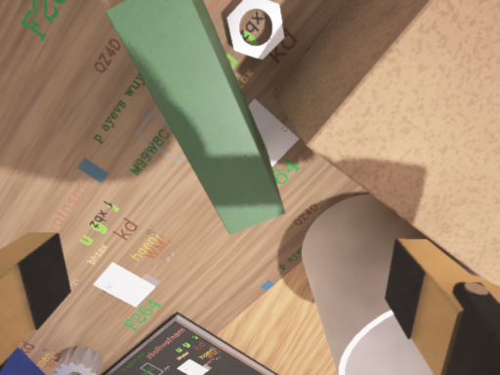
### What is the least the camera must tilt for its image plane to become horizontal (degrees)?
26 degrees

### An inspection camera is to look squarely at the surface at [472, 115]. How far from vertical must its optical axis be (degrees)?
0 degrees

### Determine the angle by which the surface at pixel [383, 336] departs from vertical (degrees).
0 degrees

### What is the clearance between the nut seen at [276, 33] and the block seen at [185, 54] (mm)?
5 mm

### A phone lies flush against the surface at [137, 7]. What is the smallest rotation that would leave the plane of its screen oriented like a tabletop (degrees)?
0 degrees

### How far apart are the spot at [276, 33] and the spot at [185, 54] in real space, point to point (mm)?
75 mm

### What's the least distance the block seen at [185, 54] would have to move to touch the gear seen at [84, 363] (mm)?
205 mm

